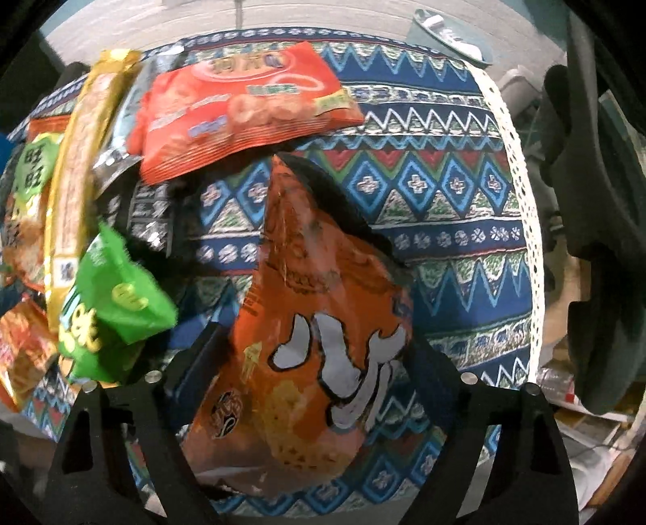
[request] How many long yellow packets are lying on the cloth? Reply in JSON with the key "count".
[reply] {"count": 1}
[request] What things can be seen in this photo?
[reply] There are several colourful snack packets on a blue patterned cloth, with black gripper jaws at the bottom edge and a dark object on the right.
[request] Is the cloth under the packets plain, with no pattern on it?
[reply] No, the cloth is covered in zigzags, diamonds and other shapes.
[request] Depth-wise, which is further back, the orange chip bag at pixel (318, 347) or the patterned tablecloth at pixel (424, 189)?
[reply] the patterned tablecloth
